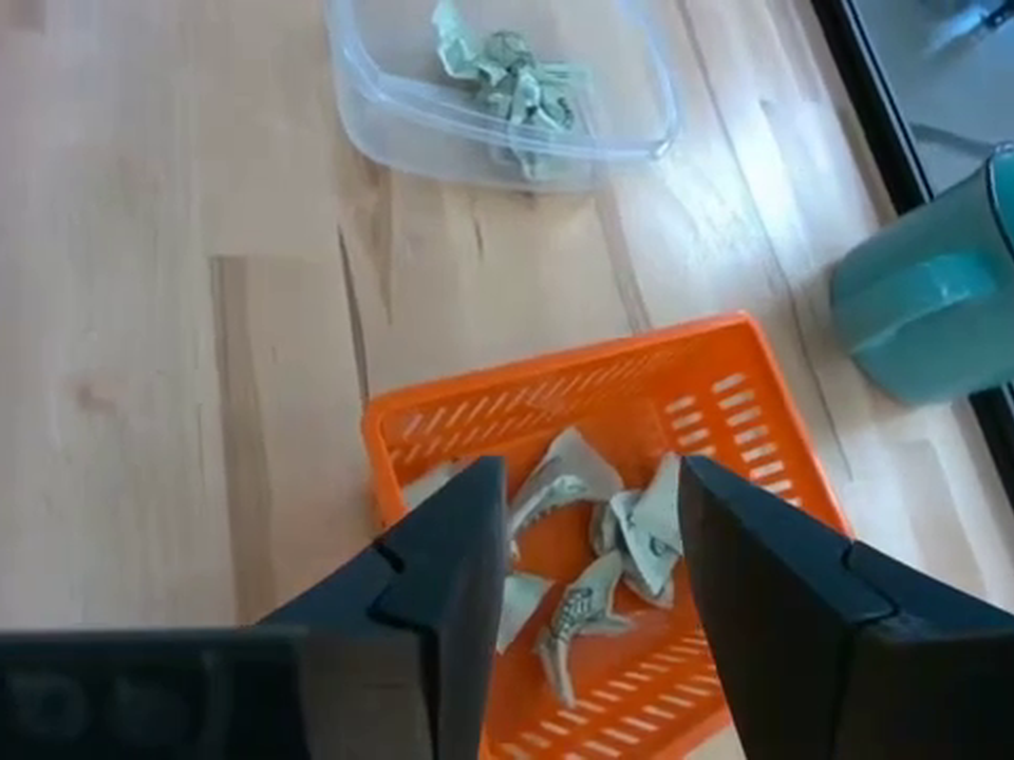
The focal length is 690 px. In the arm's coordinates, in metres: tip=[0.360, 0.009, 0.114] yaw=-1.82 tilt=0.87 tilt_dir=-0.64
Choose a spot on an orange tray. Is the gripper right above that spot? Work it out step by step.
Orange tray: pixel (719, 391)
Where the gripper would land: (405, 590)
Error right in the image ≈ 0.107 m
Error up in the image ≈ 0.076 m
Image right, in the arm's axes = (cos(yaw), sin(yaw)) = (cos(-1.82), sin(-1.82)) = (-0.247, -0.969)
Image up, in the arm's axes = (-sin(yaw), cos(yaw)) = (0.969, -0.247)
Move = error right × image right + error up × image up = 0.107 × (-0.247, -0.969) + 0.076 × (0.969, -0.247) = (0.047, -0.122) m
New position = tip + move = (0.360, 0.009) + (0.047, -0.122) = (0.407, -0.113) m
Length of the move = √(0.047² + (-0.122)²) = 0.131 m
Lined up (within 0.02 m)? 0.131 ≥ 0.02, so no
